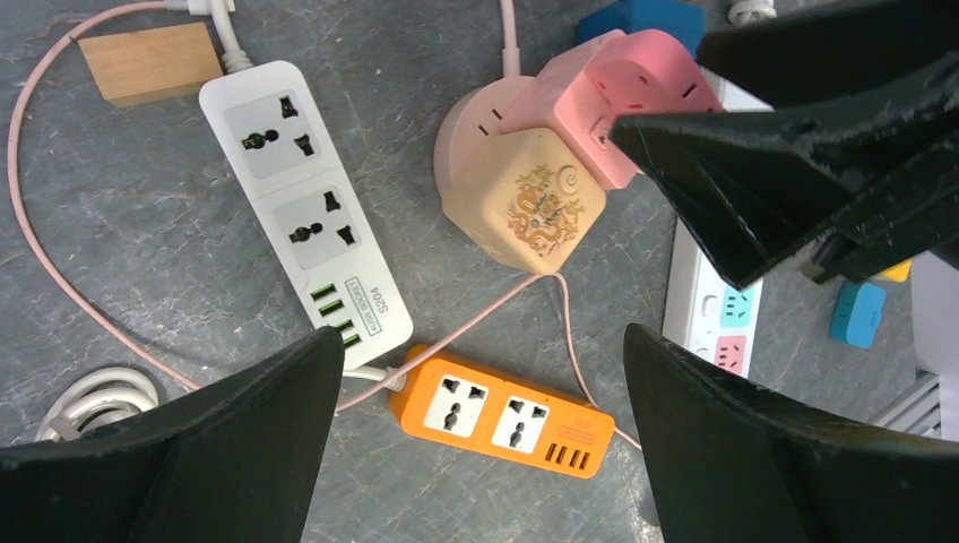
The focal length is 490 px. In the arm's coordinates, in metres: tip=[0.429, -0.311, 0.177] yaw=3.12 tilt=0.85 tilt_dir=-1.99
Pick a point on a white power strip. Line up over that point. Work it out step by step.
White power strip: at (258, 104)
Going straight down, the gripper lands at: (384, 281)
Gap right in the picture ≈ -0.059 m
Gap up in the picture ≈ 0.089 m
Picture right, in the arm's axes = (cos(yaw), sin(yaw)) = (cos(3.12), sin(3.12)) = (-1.000, 0.022)
Picture up, in the arm's axes = (-sin(yaw), cos(yaw)) = (-0.022, -1.000)
Move = gap right · picture right + gap up · picture up = -0.059 · (-1.000, 0.022) + 0.089 · (-0.022, -1.000) = (0.057, -0.090) m
Target = tip + move = (0.429, -0.311) + (0.057, -0.090) = (0.486, -0.401) m
Distance to move = √(0.057² + (-0.090)²) = 0.107 m
Lined up before the move (within 0.02 m)? 0.107 ≥ 0.02, so no
